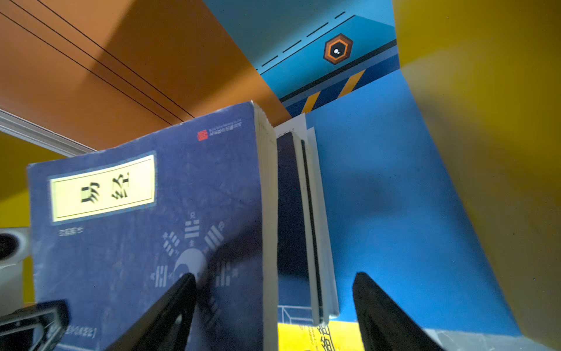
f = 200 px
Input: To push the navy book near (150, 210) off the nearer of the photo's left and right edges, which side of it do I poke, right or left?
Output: right
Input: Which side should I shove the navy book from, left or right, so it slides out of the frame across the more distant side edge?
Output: left
